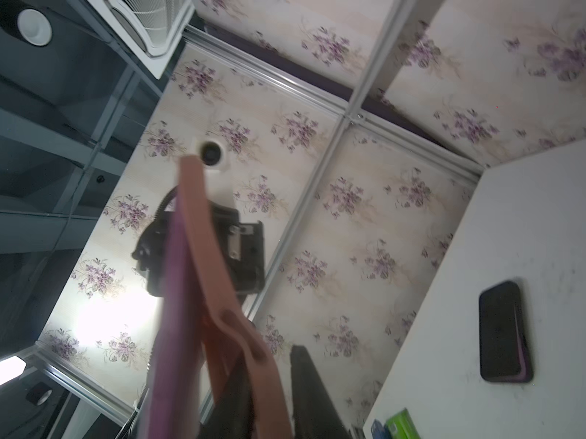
Along its longest axis, how long is the black phone at (505, 363)?

14.8 centimeters

Need depth of the black phone at (505, 363) from the camera.

36.2 centimeters

